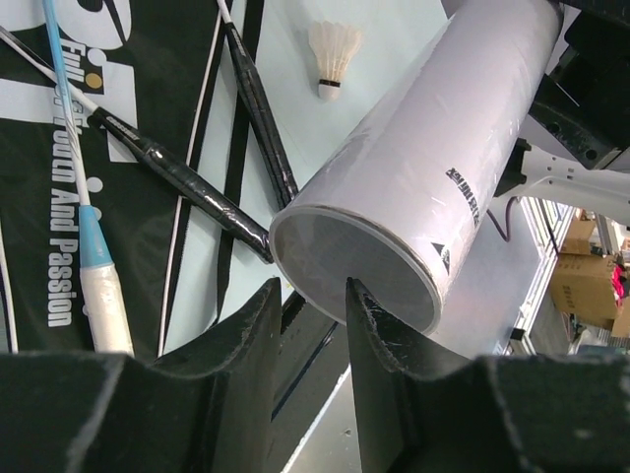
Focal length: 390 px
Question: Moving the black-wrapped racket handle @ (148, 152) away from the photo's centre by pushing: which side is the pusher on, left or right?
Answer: Right.

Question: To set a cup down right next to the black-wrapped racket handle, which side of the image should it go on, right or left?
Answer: Left.

